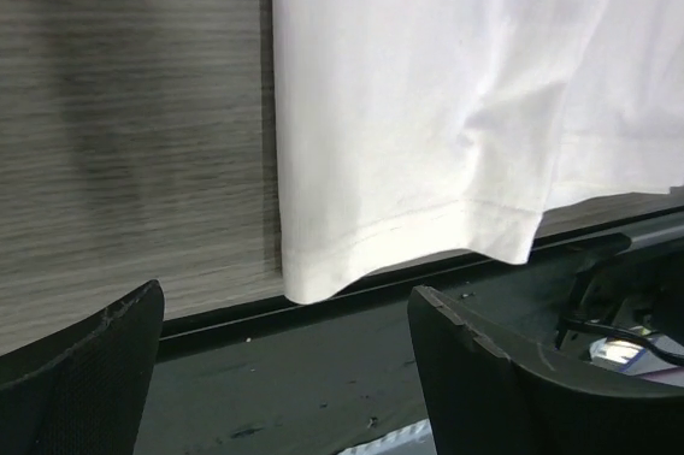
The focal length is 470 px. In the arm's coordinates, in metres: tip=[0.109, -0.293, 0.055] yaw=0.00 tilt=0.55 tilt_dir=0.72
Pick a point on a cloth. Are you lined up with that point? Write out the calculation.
Cloth: pixel (465, 92)
Spot straight below the gripper: (245, 239)
Error right in the image ≈ 0.093 m
Error up in the image ≈ 0.048 m
Image right, in the arm's axes = (cos(yaw), sin(yaw)) = (cos(0.00), sin(0.00)) = (1.000, 0.000)
Image up, in the arm's axes = (-sin(yaw), cos(yaw)) = (0.000, 1.000)
Move = error right · image right + error up · image up = 0.093 · (1.000, 0.000) + 0.048 · (0.000, 1.000) = (0.093, 0.048) m
New position = tip + move = (0.109, -0.293) + (0.093, 0.048) = (0.202, -0.245) m
Length of the move = √(0.093² + 0.048²) = 0.105 m
Lined up (within 0.02 m)? 0.105 ≥ 0.02, so no
